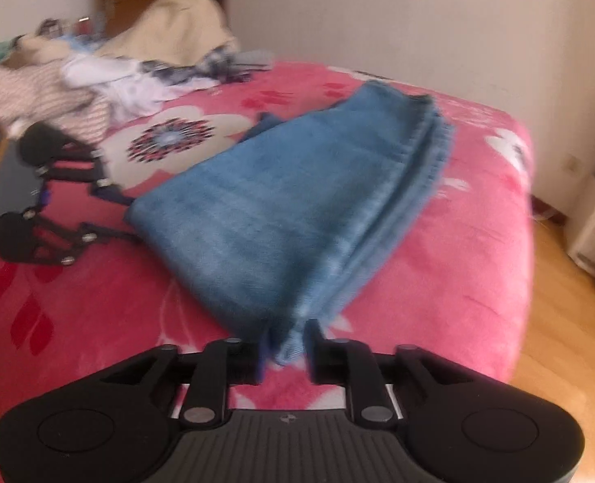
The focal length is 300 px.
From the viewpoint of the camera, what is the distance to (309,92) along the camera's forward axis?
56.2cm

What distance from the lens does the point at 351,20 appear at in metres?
1.23

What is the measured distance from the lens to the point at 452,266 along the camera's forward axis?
0.22 m

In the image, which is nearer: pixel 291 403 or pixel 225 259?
pixel 291 403

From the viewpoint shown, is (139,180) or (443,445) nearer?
(443,445)

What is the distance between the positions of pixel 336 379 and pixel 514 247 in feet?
0.88

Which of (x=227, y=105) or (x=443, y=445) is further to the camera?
(x=227, y=105)

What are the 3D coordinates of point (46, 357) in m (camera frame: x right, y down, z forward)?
(-0.183, 0.082, 0.154)

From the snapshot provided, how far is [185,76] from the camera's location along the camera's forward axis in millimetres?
524

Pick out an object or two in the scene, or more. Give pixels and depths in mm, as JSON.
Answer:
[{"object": "jeans", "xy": [299, 204], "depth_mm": 245}]

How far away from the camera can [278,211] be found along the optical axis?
0.24m

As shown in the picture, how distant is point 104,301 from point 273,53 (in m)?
1.84

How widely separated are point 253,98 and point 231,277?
446 mm

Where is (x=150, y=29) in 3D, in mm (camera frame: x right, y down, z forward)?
(-284, -423, 439)

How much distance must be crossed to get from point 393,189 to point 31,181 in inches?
12.25

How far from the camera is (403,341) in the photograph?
17.9 centimetres

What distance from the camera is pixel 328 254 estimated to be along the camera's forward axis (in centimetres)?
20.0

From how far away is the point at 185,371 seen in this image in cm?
8.0
